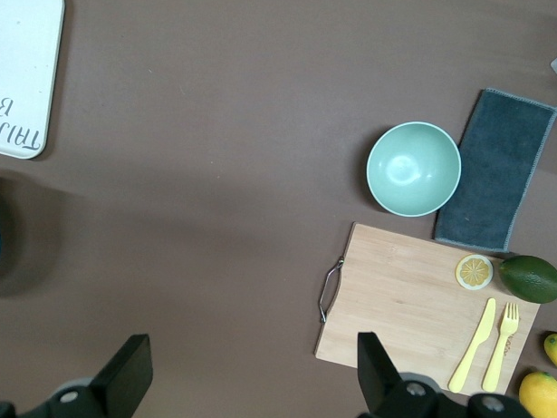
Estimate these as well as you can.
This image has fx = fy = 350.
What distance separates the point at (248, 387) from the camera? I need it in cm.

around 60.0 cm

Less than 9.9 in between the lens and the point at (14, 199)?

nope

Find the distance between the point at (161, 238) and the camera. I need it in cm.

around 56.4 cm

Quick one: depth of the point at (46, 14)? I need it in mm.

around 516 mm

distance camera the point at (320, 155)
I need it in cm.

around 54.2 cm

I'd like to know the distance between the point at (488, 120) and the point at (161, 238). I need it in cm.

around 53.9 cm

